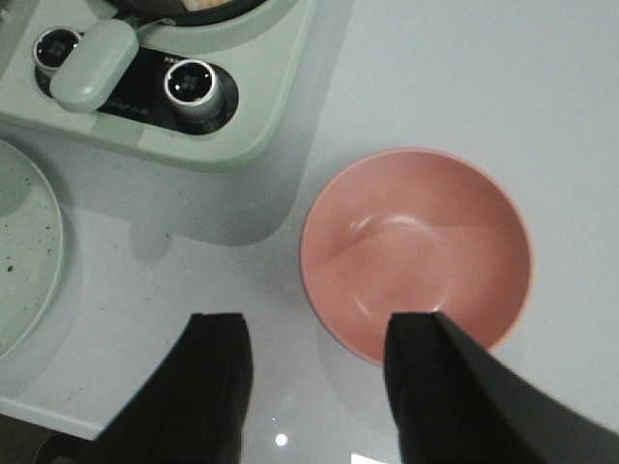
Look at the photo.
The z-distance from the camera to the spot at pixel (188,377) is 8.3 cm.
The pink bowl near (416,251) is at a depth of 31.5 cm.
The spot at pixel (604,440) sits 6.4 cm from the camera.
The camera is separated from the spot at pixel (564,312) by 31.6 cm.
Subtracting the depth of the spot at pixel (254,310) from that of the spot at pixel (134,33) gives -4.3 cm.
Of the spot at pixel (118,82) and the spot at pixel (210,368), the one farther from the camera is the spot at pixel (118,82).
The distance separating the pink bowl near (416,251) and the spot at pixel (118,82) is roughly 22.0 cm.
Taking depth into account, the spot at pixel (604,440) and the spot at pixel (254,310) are 27.3 cm apart.
